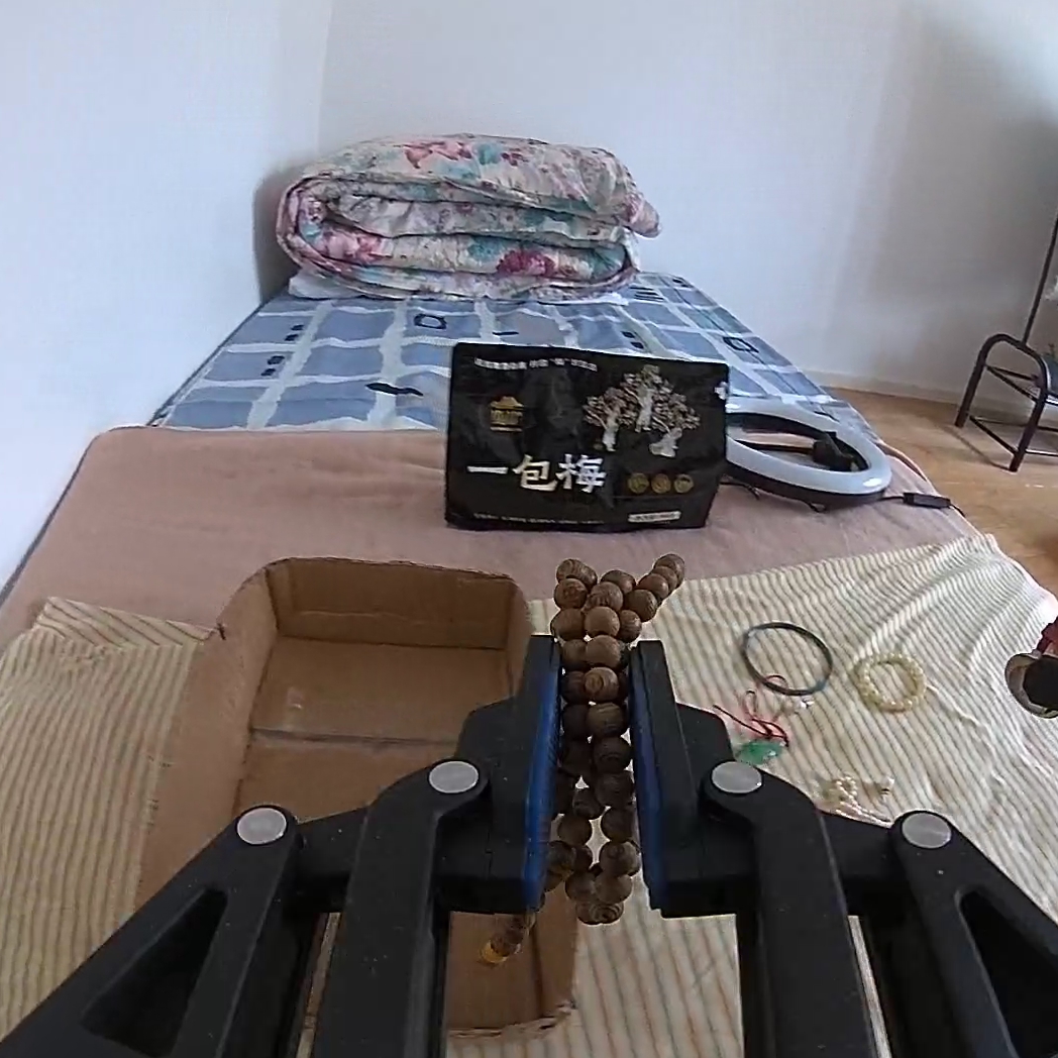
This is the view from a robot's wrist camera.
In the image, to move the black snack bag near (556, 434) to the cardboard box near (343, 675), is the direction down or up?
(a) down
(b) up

(a) down

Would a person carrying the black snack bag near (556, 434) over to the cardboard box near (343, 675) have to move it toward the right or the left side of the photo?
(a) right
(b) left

(b) left

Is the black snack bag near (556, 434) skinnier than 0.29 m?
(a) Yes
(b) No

(a) Yes

